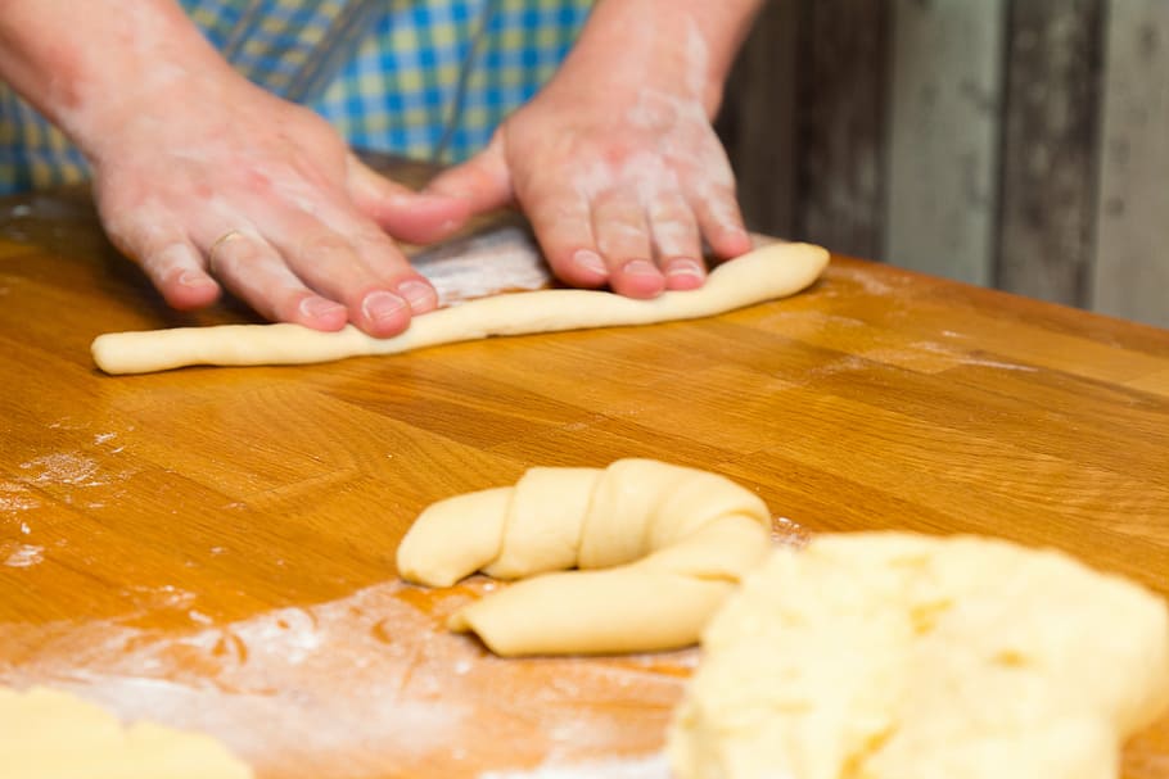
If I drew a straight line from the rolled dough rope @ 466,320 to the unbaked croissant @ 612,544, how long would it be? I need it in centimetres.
20.5
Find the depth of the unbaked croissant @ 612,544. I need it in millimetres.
700
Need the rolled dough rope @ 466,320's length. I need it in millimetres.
303
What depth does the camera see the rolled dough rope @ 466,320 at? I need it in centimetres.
88.0
